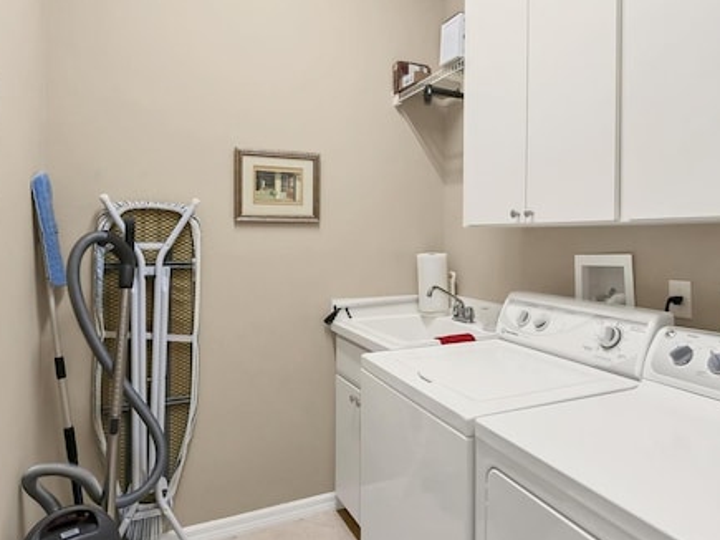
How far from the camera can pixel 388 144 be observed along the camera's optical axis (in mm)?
2536

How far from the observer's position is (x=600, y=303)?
1590 mm

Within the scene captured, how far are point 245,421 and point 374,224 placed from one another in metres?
1.13

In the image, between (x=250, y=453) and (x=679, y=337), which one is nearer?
(x=679, y=337)

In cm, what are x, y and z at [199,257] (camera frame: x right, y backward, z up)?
(-69, -217, 6)

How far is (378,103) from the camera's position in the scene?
2.51m

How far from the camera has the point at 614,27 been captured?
4.14 feet

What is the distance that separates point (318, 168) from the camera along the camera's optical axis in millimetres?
2381

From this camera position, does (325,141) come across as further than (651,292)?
Yes

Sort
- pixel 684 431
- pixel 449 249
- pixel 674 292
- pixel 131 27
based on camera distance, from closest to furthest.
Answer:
pixel 684 431 → pixel 674 292 → pixel 131 27 → pixel 449 249

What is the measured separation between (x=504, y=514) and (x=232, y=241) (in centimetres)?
168

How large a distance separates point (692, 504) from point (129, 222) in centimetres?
183

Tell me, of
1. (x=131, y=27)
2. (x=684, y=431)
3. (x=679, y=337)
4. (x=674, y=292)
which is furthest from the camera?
(x=131, y=27)

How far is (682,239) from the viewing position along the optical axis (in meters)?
1.44

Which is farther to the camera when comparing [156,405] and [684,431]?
[156,405]

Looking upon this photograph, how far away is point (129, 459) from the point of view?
212 centimetres

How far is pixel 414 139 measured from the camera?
8.50ft

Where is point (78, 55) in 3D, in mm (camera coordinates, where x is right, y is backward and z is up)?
(-1104, -2016, 850)

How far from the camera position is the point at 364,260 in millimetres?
2501

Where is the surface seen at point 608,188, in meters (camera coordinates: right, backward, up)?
(0.70, -1.32, 0.23)

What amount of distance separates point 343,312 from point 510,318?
2.96 feet

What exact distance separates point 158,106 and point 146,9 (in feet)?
1.31

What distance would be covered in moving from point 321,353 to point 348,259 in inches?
19.1
